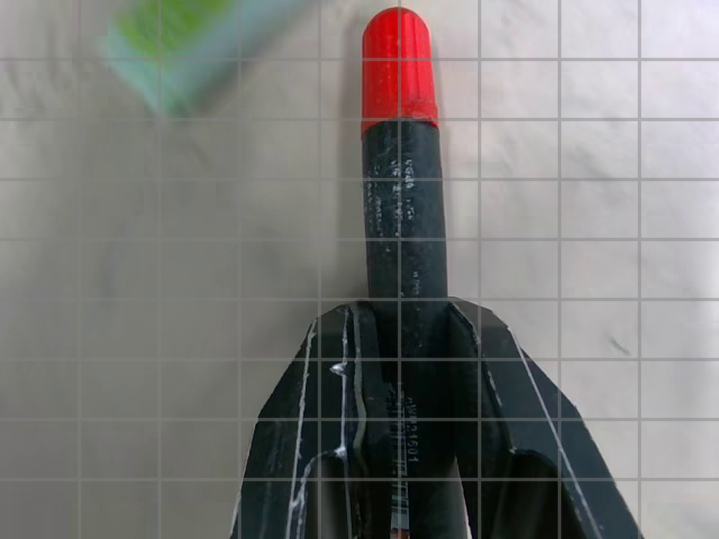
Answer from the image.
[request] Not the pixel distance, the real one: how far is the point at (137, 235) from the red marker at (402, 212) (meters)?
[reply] 0.063
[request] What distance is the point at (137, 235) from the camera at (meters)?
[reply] 0.104
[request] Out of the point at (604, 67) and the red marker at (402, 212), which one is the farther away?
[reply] point at (604, 67)
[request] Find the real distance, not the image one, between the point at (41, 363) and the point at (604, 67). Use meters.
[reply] 0.154
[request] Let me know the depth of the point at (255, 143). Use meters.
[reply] 0.108
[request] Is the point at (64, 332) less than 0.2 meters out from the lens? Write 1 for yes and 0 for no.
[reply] 1
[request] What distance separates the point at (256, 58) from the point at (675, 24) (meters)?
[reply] 0.109
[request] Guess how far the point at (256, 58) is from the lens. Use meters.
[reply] 0.112
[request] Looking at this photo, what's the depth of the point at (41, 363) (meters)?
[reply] 0.098
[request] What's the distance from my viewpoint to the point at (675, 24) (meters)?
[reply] 0.114
